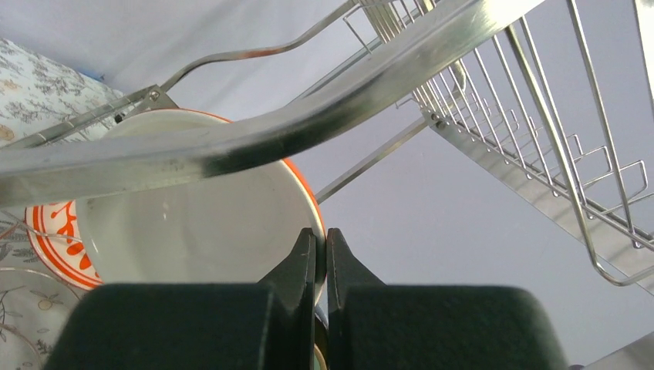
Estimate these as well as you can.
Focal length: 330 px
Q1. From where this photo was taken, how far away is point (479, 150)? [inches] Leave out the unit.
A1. 14.8

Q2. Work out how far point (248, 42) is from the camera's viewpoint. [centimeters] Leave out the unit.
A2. 54.3

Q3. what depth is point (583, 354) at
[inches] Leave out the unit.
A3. 22.4

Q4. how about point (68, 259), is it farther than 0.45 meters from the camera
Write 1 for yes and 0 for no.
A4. 0

